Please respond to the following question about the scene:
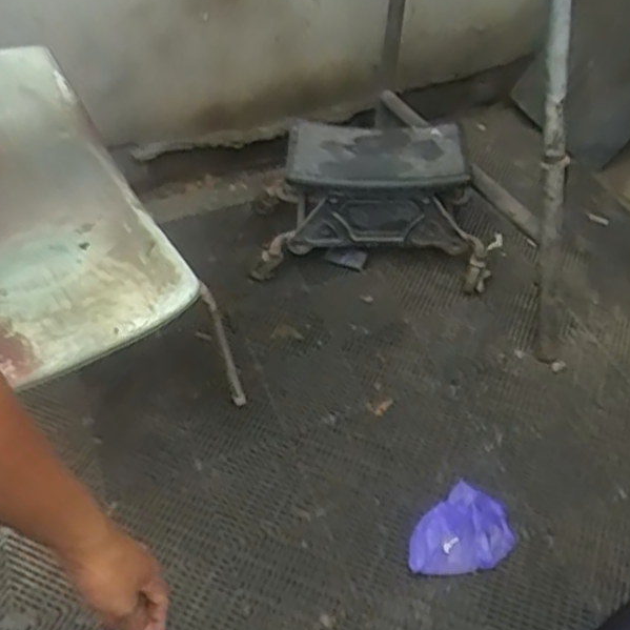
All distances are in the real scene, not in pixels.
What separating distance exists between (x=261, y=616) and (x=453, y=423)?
585 millimetres

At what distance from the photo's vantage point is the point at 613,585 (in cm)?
132.1

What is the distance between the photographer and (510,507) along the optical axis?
144.7 cm

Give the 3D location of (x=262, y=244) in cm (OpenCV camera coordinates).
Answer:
(-14.1, -19.0, 190.9)

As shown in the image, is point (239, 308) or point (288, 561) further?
point (239, 308)

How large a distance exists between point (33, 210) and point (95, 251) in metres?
0.138

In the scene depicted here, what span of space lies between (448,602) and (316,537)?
0.920 feet

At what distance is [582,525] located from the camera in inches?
56.38

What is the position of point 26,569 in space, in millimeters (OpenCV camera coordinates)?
(-519, 458, 1309)

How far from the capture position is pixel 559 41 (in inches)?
52.78

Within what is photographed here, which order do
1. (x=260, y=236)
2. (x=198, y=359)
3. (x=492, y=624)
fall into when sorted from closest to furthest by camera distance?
1. (x=492, y=624)
2. (x=198, y=359)
3. (x=260, y=236)

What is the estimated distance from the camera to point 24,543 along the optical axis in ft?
4.394

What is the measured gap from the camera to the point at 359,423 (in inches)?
63.07

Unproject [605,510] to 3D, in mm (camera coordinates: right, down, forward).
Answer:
(601, 405, 1465)

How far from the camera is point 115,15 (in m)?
1.779

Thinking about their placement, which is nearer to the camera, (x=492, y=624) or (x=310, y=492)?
(x=492, y=624)

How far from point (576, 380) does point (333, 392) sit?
0.570 m

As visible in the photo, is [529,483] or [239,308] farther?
[239,308]

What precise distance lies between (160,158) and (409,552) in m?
1.477

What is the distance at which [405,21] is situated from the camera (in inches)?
80.88

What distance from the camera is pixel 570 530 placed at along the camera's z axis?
56.01 inches

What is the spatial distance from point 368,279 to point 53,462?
1361 mm

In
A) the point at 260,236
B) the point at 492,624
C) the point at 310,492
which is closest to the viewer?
the point at 492,624
